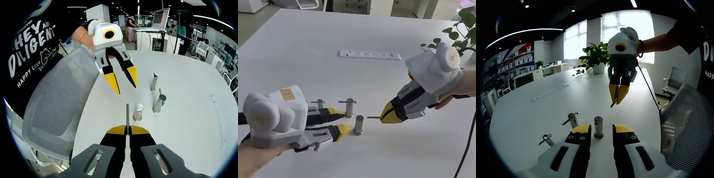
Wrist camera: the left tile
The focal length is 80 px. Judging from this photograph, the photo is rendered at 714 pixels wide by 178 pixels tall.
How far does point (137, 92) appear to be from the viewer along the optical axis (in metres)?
0.271

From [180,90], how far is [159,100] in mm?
165

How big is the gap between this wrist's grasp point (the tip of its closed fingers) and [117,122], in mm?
87

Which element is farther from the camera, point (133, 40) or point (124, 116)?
point (133, 40)

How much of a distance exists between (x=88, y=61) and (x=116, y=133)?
0.355 m

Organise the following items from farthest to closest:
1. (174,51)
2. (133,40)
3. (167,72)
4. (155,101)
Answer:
1. (133,40)
2. (174,51)
3. (167,72)
4. (155,101)

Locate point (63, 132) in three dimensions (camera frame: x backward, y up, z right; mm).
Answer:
(-209, -168, -242)

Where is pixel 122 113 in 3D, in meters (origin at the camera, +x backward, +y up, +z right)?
(-0.223, -0.066, -0.004)

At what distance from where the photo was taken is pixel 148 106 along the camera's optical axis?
0.230 metres

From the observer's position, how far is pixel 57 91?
20.1 cm

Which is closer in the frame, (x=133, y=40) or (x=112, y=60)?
(x=112, y=60)

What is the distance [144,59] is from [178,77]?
0.227 m

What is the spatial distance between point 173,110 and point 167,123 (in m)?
0.053

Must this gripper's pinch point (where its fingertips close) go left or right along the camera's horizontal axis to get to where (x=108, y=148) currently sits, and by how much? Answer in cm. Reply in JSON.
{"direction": "left", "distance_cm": 1.7}

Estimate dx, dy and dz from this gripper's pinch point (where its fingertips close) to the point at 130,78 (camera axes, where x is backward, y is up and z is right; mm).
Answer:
(-46, 90, 10)

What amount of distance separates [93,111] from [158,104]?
0.631 ft

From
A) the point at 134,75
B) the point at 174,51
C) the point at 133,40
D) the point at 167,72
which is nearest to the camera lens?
the point at 134,75

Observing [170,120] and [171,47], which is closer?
[170,120]

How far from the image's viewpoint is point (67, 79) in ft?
0.804

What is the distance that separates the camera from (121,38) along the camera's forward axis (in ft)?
0.555

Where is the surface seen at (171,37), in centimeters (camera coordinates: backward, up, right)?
(-135.3, 131.8, 117.5)

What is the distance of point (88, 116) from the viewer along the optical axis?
0.726ft

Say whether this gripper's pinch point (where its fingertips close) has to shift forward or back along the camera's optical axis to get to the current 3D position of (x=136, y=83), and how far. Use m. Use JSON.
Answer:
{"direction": "forward", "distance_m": 0.047}

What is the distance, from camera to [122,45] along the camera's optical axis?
0.194 metres

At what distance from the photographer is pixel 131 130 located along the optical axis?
0.308 ft

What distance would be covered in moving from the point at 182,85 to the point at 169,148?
253 mm
